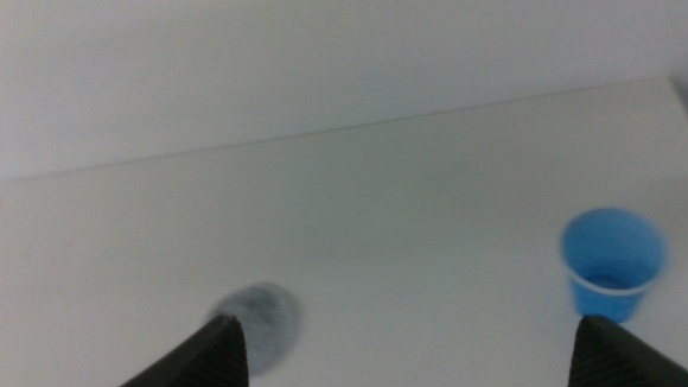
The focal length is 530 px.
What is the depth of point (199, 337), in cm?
10.4
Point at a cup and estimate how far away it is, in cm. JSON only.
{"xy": [613, 264], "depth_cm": 41.7}
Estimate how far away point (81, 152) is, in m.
0.657
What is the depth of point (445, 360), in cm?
42.9
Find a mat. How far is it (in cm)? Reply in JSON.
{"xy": [262, 327], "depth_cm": 48.4}
